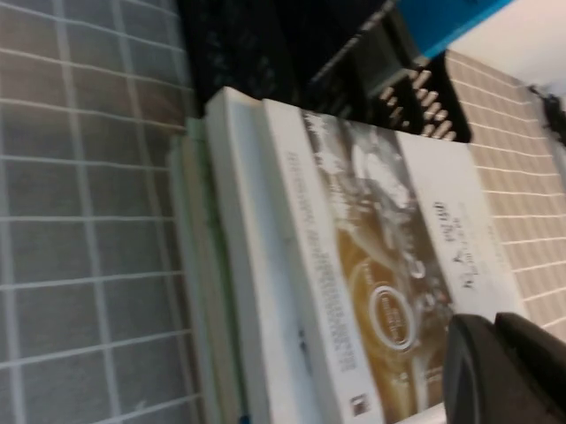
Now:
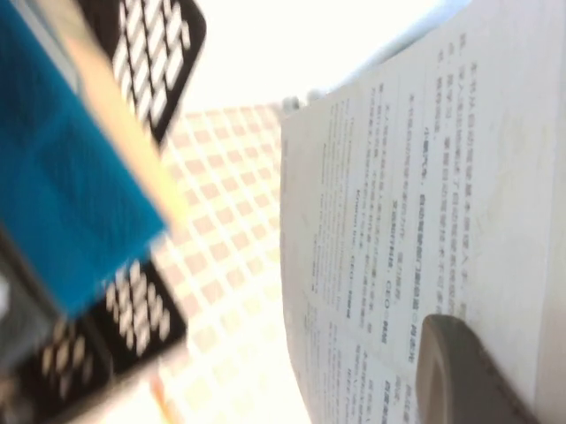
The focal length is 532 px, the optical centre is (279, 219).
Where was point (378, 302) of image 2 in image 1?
out of view
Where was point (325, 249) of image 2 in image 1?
out of view
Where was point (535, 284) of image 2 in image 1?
out of view
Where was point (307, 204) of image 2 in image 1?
out of view
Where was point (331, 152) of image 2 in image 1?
out of view
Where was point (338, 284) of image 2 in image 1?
out of view
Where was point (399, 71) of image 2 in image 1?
out of view
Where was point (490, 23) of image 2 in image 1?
out of view
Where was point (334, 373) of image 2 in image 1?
out of view
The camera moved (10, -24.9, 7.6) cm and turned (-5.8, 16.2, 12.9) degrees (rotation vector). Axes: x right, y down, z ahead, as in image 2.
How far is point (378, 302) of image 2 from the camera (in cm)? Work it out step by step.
Match in image 1: out of view, so can't triangulate
Estimated depth ≈ 14.3 cm
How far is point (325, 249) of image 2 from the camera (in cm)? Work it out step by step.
Match in image 1: out of view, so can't triangulate
Estimated depth ≈ 17.8 cm
